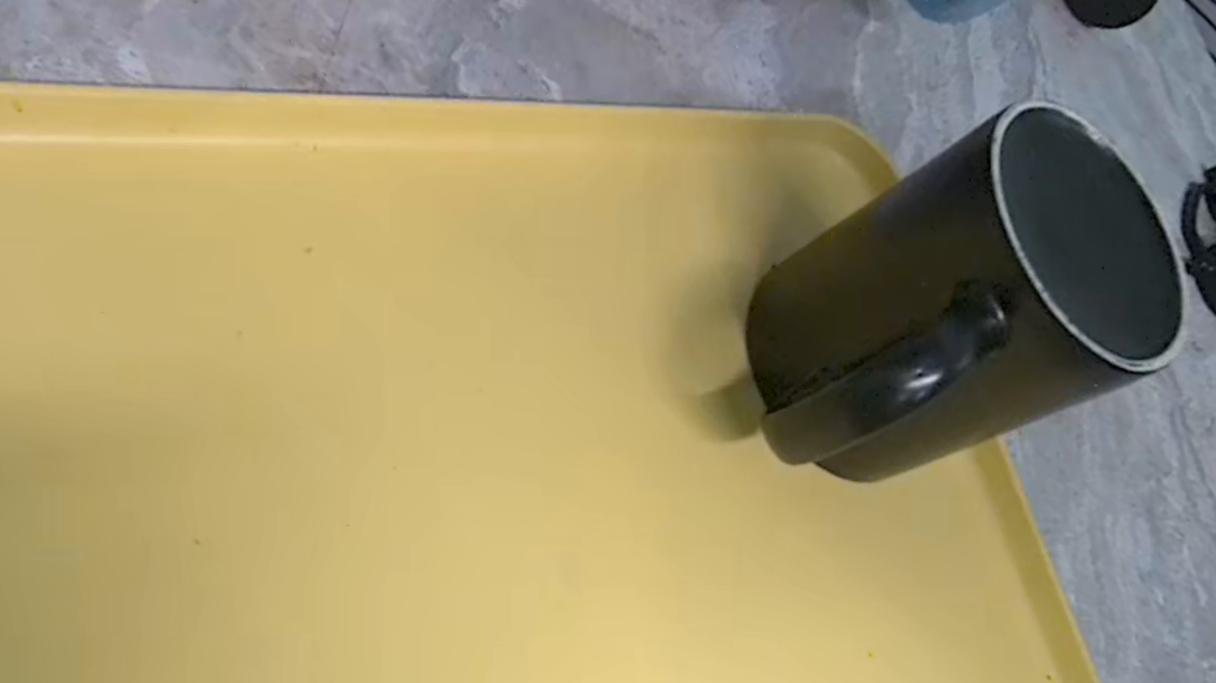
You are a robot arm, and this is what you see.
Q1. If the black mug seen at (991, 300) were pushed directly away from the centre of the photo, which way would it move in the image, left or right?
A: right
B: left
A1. A: right

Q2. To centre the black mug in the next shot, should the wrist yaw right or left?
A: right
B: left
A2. A: right

